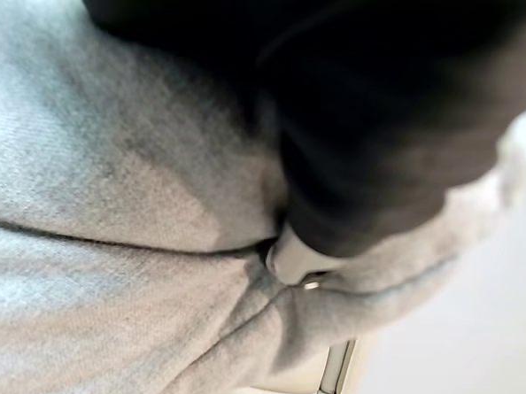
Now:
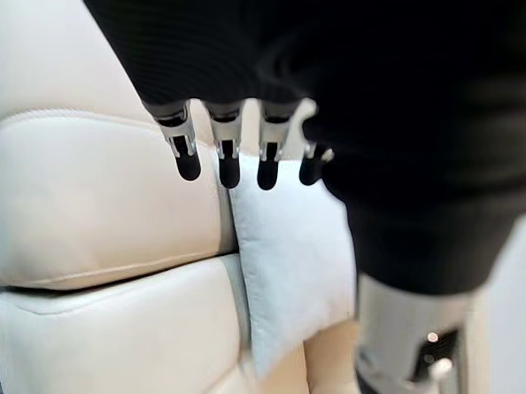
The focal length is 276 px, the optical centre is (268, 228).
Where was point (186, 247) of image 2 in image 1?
hidden
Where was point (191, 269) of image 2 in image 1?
hidden
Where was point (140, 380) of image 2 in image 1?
hidden
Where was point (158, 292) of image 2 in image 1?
hidden
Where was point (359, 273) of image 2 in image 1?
on the gripper
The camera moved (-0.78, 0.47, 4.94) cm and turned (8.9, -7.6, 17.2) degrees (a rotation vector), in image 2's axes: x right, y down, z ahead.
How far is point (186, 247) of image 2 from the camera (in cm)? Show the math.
Same point in image 1: hidden, so can't triangulate
Depth ~ 41.3 cm
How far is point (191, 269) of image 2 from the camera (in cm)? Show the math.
Same point in image 1: hidden, so can't triangulate
Depth ~ 42.3 cm
